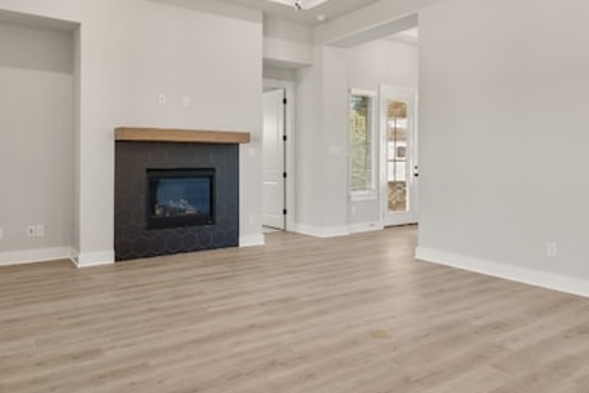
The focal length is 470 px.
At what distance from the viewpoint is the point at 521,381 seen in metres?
2.49

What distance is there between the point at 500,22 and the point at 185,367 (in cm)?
413

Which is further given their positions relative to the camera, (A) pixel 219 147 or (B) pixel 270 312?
(A) pixel 219 147

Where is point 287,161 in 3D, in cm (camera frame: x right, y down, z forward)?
(-12, -57, 742)

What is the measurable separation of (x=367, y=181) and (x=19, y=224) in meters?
4.93

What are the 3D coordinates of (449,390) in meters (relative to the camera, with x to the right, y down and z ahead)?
(0.74, 0.92, 2.38)

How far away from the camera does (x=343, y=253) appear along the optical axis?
5673 millimetres

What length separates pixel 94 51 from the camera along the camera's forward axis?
488 centimetres

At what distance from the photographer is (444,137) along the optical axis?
5.17 m

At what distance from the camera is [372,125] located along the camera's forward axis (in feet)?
25.2

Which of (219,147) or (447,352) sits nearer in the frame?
(447,352)

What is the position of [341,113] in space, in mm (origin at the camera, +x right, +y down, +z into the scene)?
(690, -1256, 7043)

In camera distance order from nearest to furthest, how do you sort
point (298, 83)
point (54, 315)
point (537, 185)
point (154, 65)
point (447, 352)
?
point (447, 352) < point (54, 315) < point (537, 185) < point (154, 65) < point (298, 83)

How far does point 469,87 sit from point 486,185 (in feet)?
3.35

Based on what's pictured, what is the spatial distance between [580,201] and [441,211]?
1.39 m

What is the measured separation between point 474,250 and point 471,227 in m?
0.23

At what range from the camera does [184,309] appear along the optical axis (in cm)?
353

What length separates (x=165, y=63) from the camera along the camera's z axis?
5363mm

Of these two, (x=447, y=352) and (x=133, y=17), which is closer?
(x=447, y=352)

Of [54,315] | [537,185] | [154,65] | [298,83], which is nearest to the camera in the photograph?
[54,315]

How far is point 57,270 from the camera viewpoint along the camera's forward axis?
469 cm

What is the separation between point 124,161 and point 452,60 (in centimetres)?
369

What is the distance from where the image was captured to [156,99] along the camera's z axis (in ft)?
17.5
